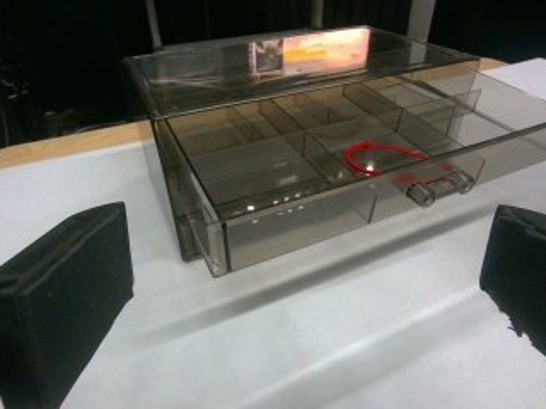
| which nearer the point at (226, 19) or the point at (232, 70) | The point at (232, 70) |
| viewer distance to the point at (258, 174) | 23.3 cm |
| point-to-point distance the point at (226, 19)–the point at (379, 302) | 196.2 cm |
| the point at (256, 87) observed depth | 23.5 cm |
